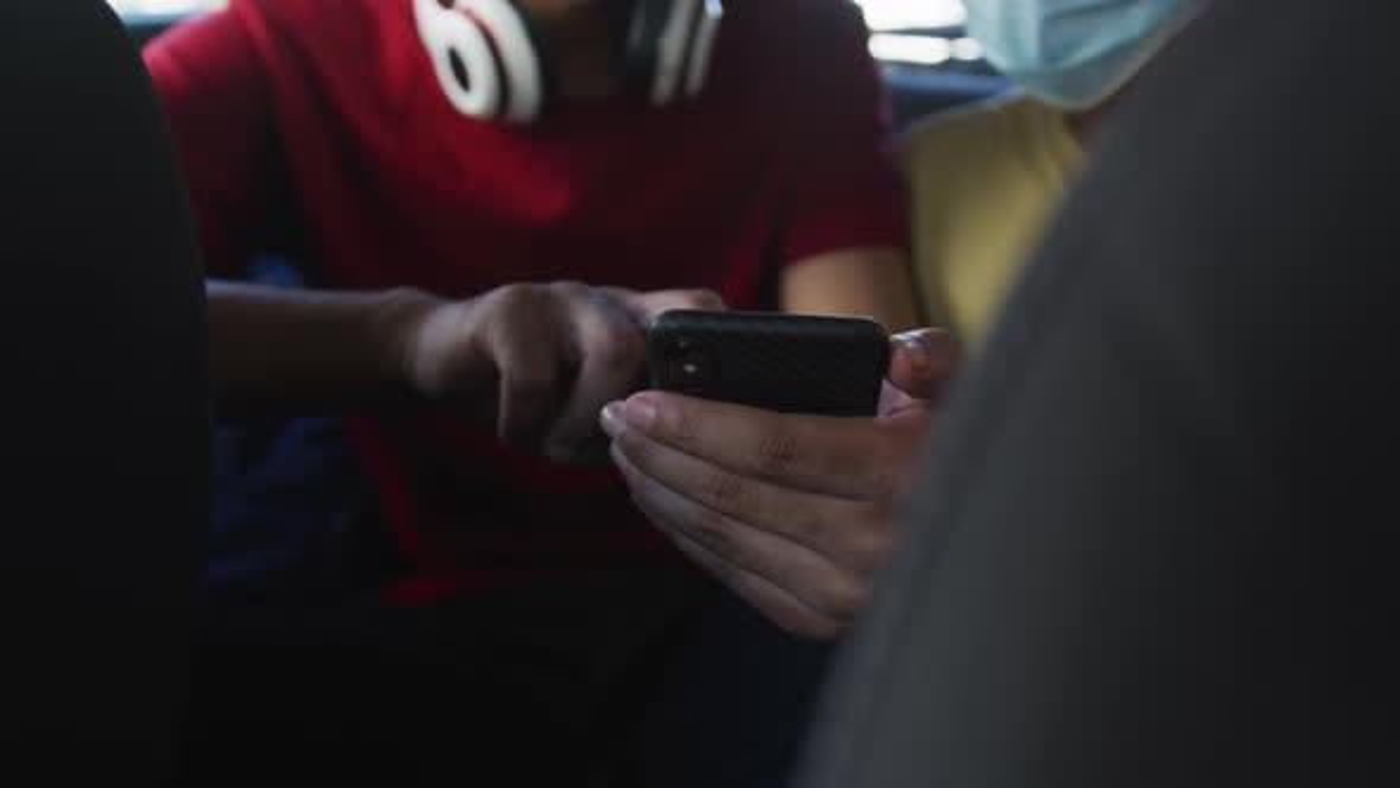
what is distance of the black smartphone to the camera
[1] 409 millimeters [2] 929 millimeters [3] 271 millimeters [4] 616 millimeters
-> [2]
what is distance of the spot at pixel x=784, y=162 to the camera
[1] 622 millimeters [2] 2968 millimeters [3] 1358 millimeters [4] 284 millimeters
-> [3]
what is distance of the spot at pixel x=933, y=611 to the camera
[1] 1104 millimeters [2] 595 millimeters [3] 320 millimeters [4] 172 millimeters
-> [2]
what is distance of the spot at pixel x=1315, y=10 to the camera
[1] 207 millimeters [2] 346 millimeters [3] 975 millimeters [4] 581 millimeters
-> [4]
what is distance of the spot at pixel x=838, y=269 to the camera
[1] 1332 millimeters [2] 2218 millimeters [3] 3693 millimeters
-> [1]
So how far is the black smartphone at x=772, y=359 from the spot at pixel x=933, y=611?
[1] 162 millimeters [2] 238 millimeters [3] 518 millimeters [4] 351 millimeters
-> [4]
